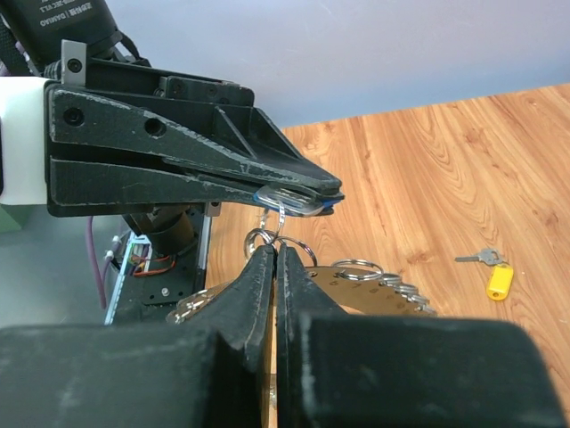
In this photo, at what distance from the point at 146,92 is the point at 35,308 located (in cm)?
48.4

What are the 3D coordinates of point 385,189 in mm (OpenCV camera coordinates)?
(151, -37, 582)

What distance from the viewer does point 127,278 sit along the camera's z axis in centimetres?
53.7

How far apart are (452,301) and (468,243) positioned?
0.293ft

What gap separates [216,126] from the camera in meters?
0.195

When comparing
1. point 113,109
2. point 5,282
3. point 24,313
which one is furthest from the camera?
point 5,282

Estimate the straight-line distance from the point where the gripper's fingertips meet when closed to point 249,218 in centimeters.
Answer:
43.7

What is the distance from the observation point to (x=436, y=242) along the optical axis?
0.506 metres

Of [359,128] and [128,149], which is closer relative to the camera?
[128,149]

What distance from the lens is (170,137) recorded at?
161 millimetres

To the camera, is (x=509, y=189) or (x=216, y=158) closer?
(x=216, y=158)

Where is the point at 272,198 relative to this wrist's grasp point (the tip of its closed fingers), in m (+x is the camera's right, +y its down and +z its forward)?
(0.005, -0.024, 0.012)

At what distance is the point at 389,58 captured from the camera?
2.235ft

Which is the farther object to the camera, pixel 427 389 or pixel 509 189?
pixel 509 189

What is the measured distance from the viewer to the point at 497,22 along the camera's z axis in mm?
644

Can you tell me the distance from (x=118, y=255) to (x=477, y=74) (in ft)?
2.305

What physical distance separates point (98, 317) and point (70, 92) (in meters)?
0.433

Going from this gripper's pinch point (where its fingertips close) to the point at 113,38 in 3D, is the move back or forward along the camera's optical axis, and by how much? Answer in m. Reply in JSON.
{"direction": "forward", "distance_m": 0.087}

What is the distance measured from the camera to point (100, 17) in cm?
22.6

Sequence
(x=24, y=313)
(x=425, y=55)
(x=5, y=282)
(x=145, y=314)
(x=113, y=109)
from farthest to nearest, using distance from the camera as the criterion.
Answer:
(x=425, y=55) > (x=5, y=282) > (x=24, y=313) > (x=145, y=314) > (x=113, y=109)

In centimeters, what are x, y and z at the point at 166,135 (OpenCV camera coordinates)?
(-5.1, -3.4, 16.1)

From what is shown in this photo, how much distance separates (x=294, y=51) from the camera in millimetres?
666

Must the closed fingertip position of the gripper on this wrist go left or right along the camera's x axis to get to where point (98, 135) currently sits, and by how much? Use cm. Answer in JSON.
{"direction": "left", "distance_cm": 6.9}

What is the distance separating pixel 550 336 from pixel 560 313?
3.3 cm

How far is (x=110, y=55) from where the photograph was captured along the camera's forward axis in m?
0.237

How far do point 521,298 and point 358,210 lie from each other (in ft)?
0.744

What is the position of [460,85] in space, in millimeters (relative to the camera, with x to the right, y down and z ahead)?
(331, -243, 724)
